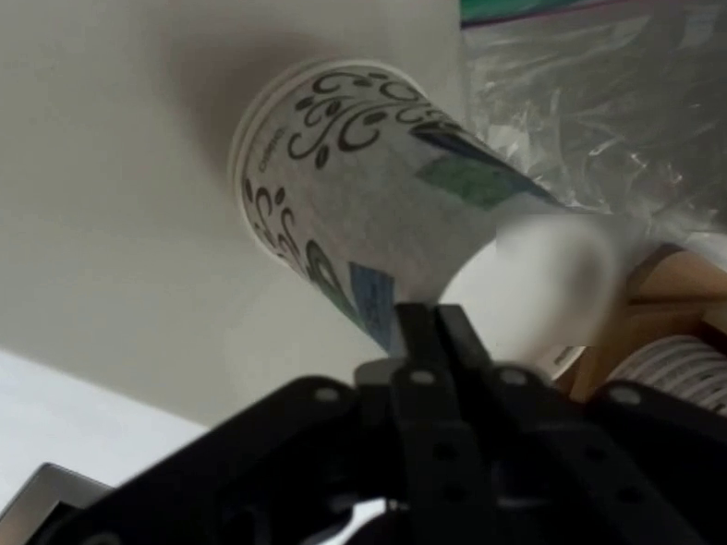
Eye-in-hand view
**What's the camera's distance to the point at column 165, row 260?**
0.287m.

**What's the camera's distance to the point at column 44, row 456?**
0.307m.

**What's the camera's distance to the point at column 673, row 513?**
0.089m.

**What's the camera's distance to the point at column 321, row 78?**
0.250m.

**What's the camera's distance to the point at column 546, row 163?**
0.335m.

**What's the camera's distance to the point at column 267, row 186?**
0.235m.

**what is distance of the point at column 347, row 373 to the camera**
0.349m.

